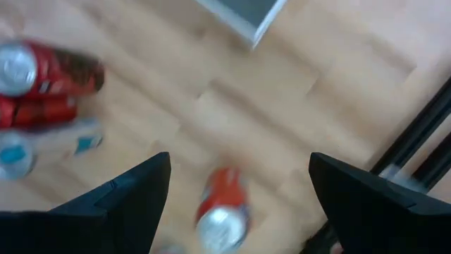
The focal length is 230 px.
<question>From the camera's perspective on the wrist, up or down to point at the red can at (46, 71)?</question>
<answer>In the camera picture, the jaws need to travel toward the red can at (46, 71) by going up.</answer>
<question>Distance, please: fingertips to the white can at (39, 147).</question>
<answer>Measured from the fingertips, the white can at (39, 147) is 25.3 cm away.</answer>
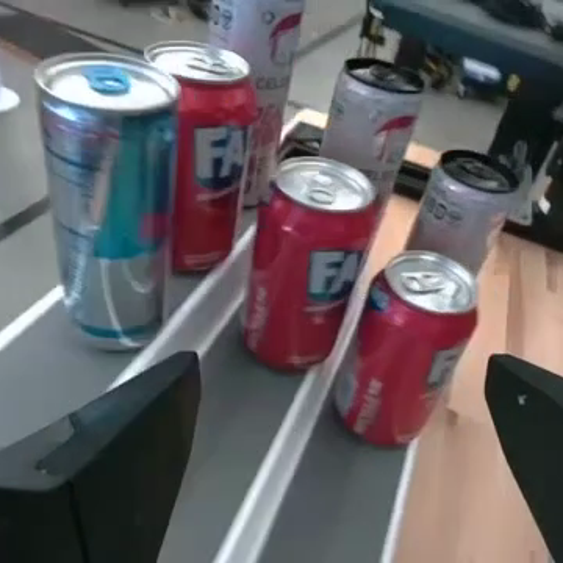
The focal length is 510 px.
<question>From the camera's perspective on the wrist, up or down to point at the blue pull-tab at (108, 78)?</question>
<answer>In the camera picture, the jaws need to travel toward the blue pull-tab at (108, 78) by going up.</answer>
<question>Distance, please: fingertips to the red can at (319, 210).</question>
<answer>Measured from the fingertips, the red can at (319, 210) is 15.1 cm away.</answer>
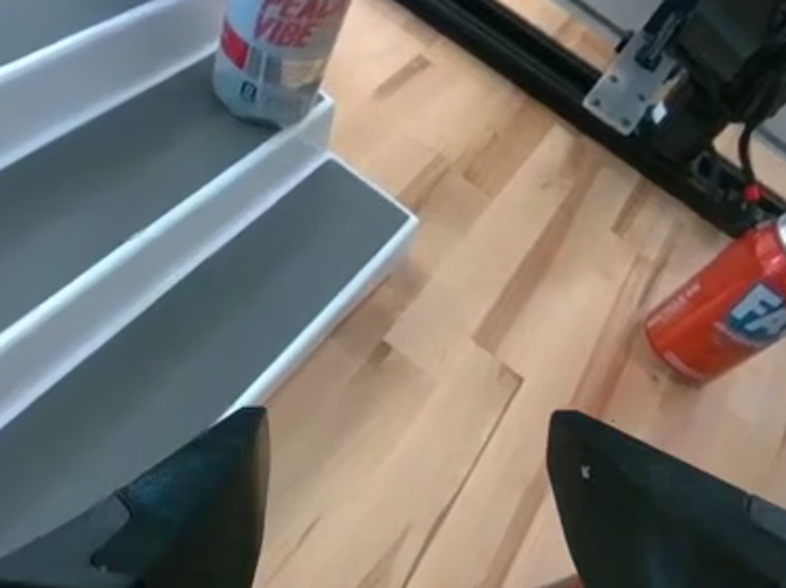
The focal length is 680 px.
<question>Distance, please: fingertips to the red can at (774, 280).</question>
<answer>Measured from the fingertips, the red can at (774, 280) is 37.8 cm away.</answer>
